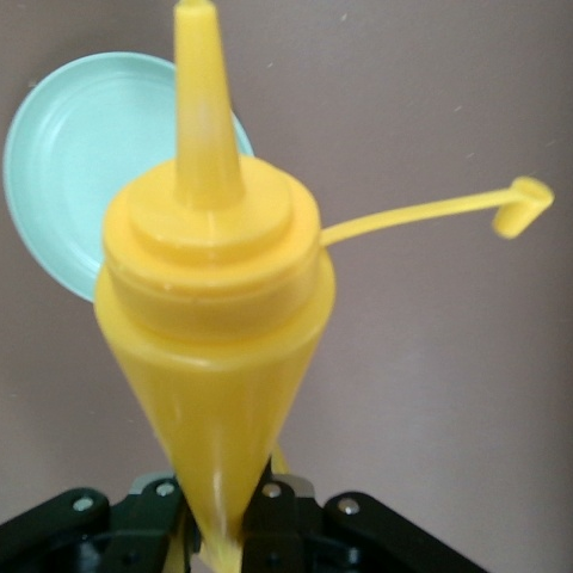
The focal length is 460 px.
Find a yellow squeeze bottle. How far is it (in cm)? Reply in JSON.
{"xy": [216, 283], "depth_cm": 6.9}
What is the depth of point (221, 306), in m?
0.070
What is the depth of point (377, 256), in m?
0.391
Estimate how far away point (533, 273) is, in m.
0.389
